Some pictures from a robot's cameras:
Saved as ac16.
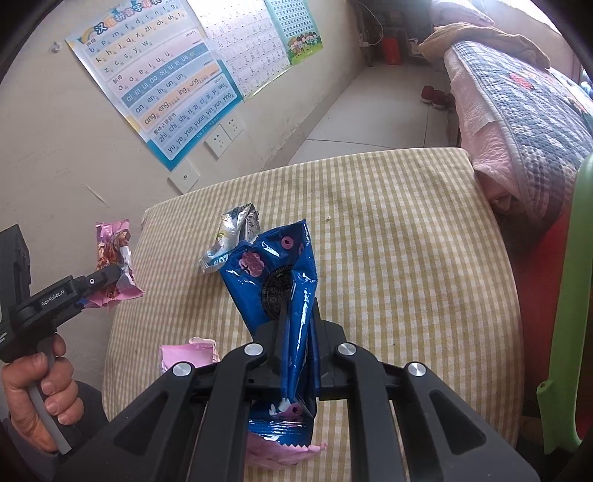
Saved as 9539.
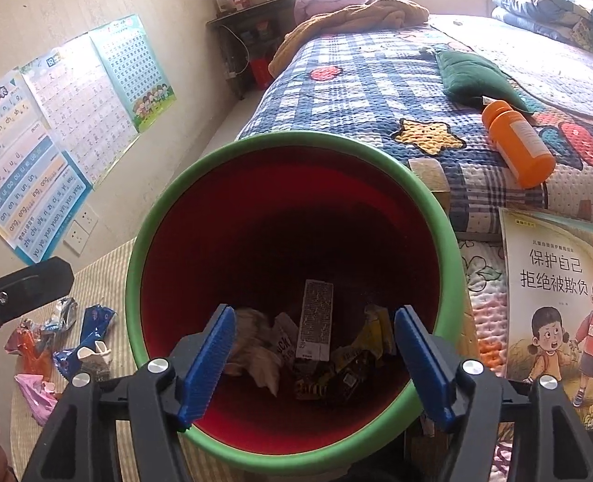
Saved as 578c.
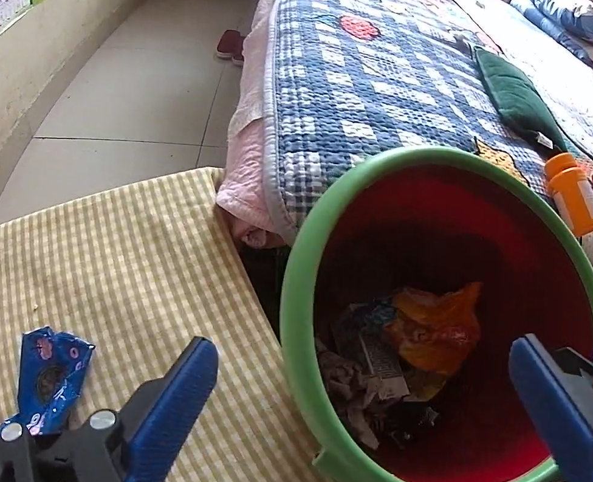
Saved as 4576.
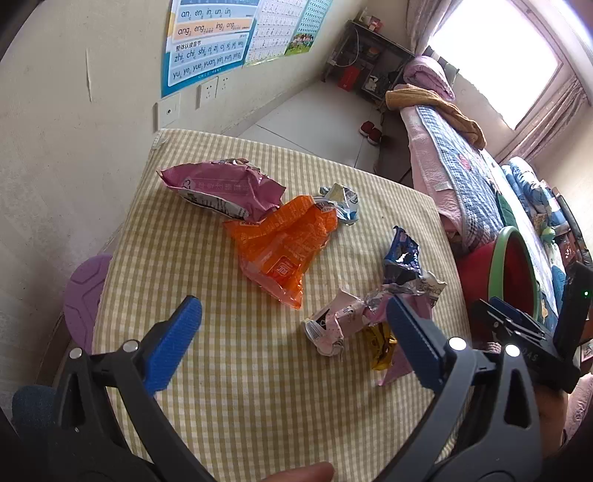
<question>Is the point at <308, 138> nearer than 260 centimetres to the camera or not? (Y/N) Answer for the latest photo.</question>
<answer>Y.</answer>
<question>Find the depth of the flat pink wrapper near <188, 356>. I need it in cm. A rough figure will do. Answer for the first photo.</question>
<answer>13 centimetres.</answer>
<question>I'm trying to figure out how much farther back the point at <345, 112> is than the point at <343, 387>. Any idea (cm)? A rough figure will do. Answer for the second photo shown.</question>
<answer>12 centimetres.</answer>
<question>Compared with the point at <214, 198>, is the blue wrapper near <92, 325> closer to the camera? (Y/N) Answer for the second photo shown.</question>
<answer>N.</answer>
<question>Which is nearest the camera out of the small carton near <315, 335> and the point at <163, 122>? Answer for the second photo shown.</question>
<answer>The small carton near <315, 335>.</answer>
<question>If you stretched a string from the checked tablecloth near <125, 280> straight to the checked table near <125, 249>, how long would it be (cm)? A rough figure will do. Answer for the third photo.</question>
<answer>3 centimetres.</answer>
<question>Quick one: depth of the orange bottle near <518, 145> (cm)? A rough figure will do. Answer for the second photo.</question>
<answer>24 centimetres.</answer>
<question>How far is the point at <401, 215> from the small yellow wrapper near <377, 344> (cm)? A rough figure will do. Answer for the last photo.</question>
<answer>24 centimetres.</answer>
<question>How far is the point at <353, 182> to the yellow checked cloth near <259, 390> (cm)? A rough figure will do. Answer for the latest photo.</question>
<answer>34 centimetres.</answer>
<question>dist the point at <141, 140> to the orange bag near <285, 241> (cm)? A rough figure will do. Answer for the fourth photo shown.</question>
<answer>50 centimetres.</answer>
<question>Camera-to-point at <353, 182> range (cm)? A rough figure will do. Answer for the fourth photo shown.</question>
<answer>38 centimetres.</answer>
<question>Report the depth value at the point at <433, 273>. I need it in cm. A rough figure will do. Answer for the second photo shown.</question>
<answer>16 centimetres.</answer>
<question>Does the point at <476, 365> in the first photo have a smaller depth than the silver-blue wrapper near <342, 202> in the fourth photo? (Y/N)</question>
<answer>Y.</answer>
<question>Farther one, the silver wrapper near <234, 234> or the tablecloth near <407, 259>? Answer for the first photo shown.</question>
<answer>The silver wrapper.</answer>
